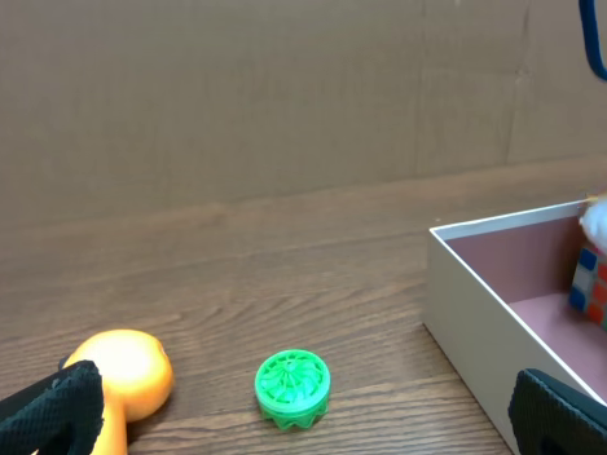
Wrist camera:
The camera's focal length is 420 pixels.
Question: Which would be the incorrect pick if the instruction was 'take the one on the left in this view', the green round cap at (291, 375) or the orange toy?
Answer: the green round cap

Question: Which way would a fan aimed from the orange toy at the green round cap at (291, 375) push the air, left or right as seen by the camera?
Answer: right

